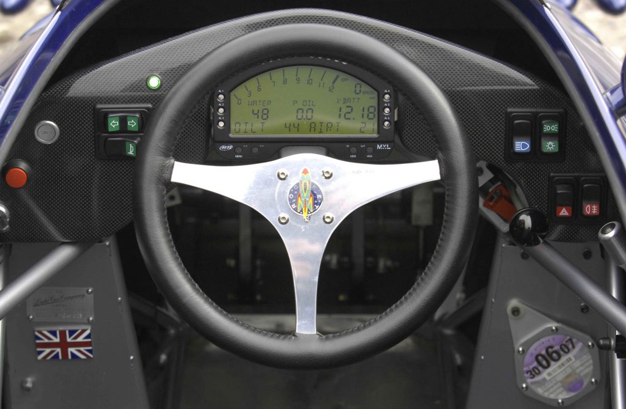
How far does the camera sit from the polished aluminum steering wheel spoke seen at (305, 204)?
It's about 1021 mm away.
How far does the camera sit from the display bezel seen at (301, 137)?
It's about 1078 mm away.
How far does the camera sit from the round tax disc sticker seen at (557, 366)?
It's about 1256 mm away.
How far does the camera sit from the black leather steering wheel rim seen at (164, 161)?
It's about 994 mm away.
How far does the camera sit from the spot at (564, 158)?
It's about 1117 mm away.
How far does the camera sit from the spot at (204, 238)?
It's about 1664 mm away.
